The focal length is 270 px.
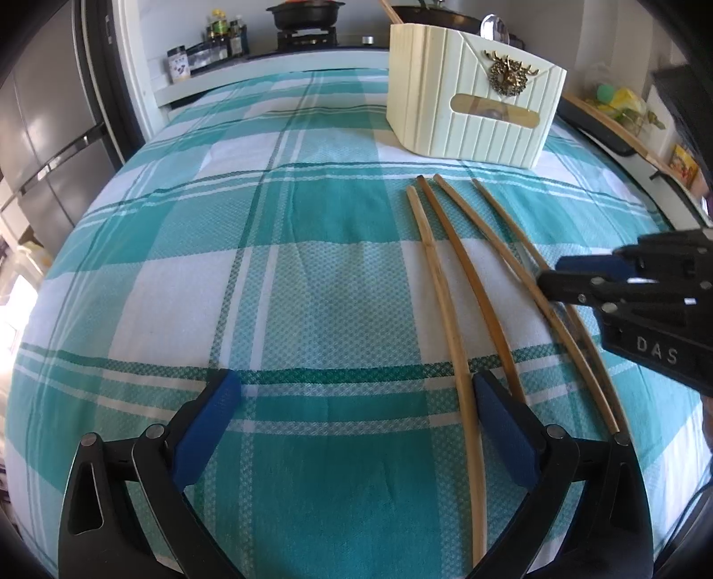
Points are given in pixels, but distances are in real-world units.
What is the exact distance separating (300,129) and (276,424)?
28.5cm

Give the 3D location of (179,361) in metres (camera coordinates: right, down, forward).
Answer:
(-0.087, 0.033, 0.114)

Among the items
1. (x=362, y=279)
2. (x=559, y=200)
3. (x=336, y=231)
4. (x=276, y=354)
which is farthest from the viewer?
(x=559, y=200)

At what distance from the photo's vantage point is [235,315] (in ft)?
0.425

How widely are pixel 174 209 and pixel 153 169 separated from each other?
0.416 feet

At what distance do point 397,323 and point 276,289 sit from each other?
0.064 metres

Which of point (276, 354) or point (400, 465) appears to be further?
point (276, 354)

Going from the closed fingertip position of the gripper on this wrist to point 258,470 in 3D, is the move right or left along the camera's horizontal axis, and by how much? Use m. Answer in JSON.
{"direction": "left", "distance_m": 0.038}

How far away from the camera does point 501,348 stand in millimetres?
116

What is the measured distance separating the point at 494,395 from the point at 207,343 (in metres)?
0.128

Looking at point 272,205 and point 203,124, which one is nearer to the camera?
point 272,205

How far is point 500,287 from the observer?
13.9cm

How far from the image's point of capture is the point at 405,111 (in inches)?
8.16

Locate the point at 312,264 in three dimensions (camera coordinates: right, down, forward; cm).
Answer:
(-2.3, -1.7, 14.8)

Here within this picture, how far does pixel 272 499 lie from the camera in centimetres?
8.1

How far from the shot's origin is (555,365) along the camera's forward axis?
0.361ft

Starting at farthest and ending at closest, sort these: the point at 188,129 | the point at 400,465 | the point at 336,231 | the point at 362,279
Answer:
the point at 188,129, the point at 336,231, the point at 362,279, the point at 400,465

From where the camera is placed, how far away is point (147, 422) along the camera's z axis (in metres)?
0.094

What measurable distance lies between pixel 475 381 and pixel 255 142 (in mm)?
290

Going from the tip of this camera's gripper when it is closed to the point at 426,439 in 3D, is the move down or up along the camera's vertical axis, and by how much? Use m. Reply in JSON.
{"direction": "down", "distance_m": 0.023}

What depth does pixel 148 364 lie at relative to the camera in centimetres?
11.1

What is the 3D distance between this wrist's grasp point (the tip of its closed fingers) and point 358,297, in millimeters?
34

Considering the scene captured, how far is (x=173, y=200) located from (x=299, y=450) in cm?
22.2

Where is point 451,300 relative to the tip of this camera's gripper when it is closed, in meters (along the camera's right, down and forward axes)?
(0.049, -0.032, 0.003)

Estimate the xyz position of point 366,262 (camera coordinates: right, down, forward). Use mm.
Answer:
(7, -17, 148)

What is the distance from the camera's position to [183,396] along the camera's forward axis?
0.341ft

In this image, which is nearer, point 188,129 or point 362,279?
point 362,279
